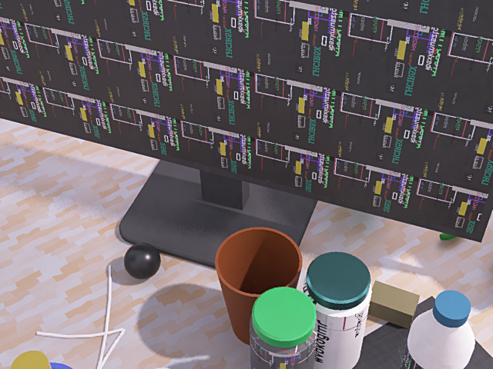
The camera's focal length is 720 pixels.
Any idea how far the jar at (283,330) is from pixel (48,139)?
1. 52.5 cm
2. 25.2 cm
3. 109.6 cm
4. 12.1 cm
1
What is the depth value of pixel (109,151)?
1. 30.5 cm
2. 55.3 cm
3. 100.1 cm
3
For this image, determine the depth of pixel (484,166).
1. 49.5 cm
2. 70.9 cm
2
